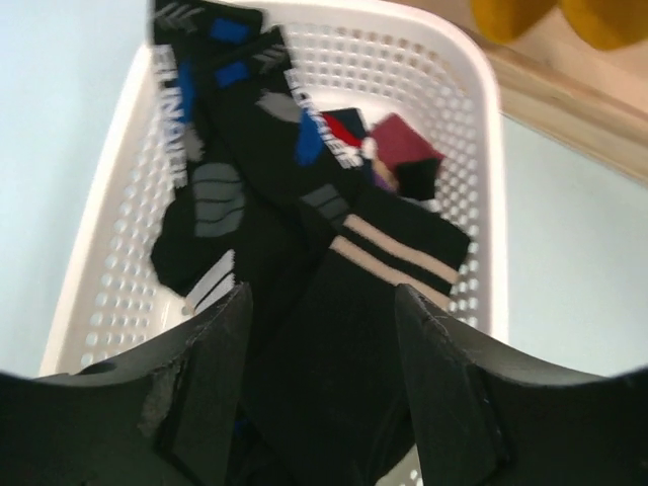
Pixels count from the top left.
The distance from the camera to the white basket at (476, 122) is 10.4 inches.
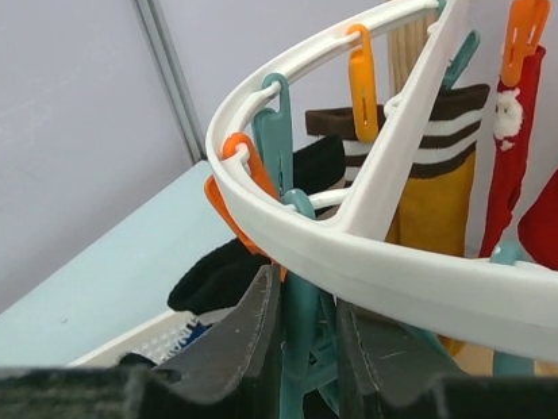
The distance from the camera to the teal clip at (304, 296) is 5.2 inches.
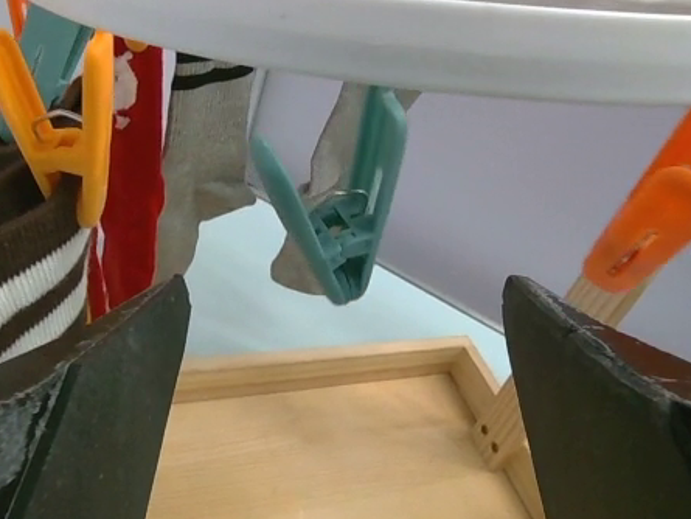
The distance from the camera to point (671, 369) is 3.6 inches.
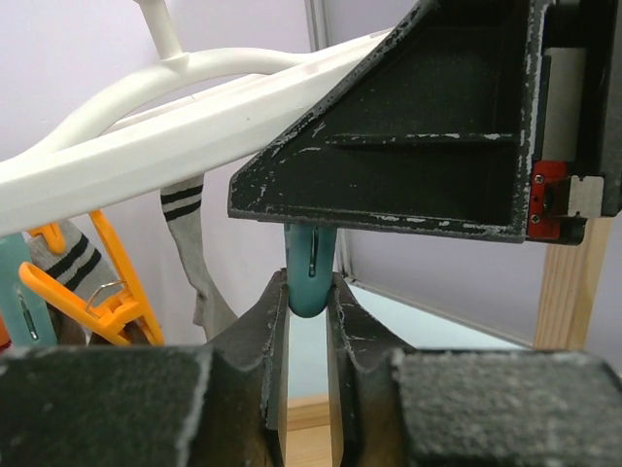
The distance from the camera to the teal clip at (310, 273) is 4.9 inches.
